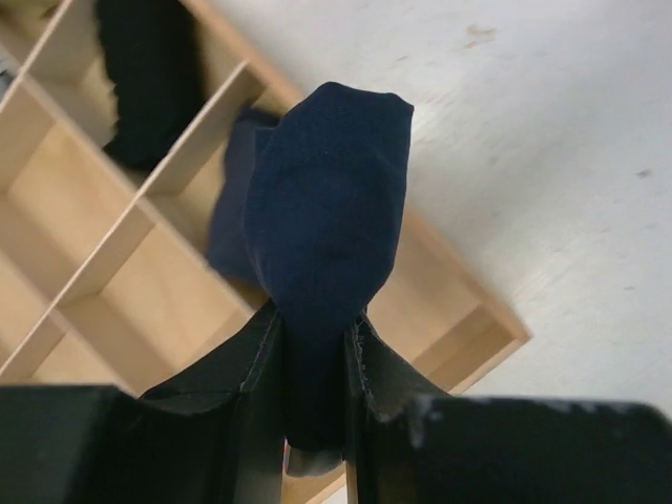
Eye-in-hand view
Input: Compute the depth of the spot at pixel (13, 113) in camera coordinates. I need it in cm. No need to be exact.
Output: Looks like 30 cm.
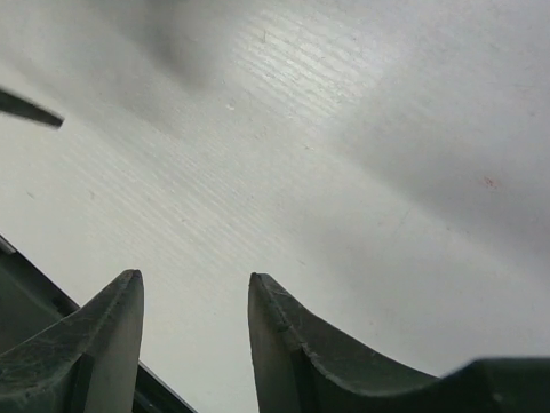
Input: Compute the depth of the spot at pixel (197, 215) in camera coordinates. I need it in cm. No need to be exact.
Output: Looks like 25 cm.
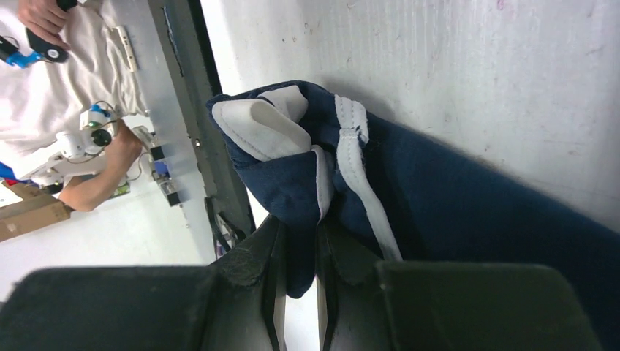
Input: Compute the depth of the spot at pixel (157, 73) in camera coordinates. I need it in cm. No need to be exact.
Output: Looks like 43 cm.
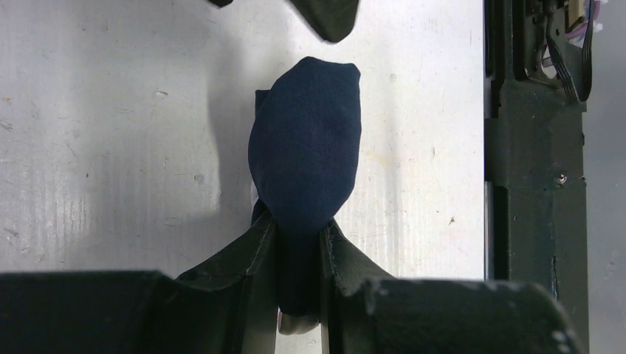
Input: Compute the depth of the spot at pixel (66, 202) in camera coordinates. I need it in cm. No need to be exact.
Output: Looks like 12 cm.
